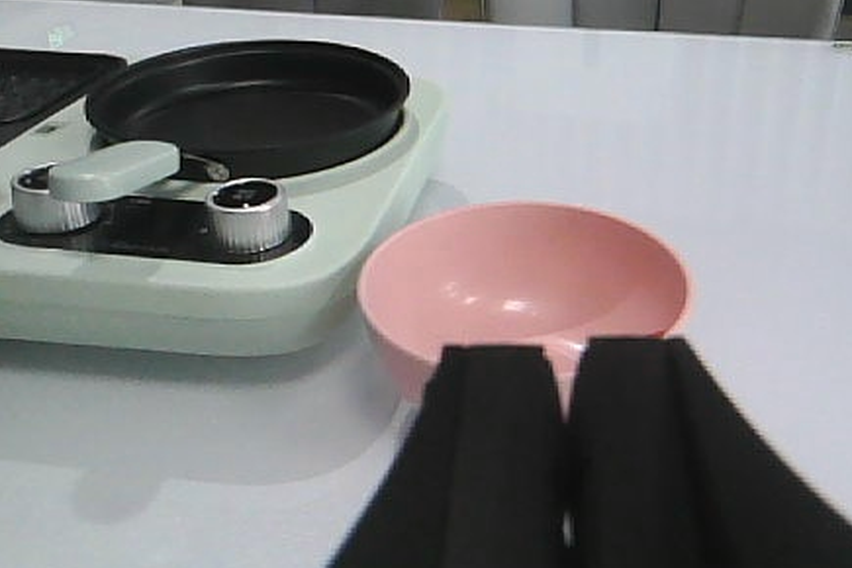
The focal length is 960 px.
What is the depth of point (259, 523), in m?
0.34
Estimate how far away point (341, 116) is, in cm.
54.2
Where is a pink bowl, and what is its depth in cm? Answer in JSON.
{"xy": [545, 275], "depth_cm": 43.9}
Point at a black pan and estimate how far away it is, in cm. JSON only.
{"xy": [271, 108], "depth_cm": 55.2}
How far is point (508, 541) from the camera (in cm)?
7.8
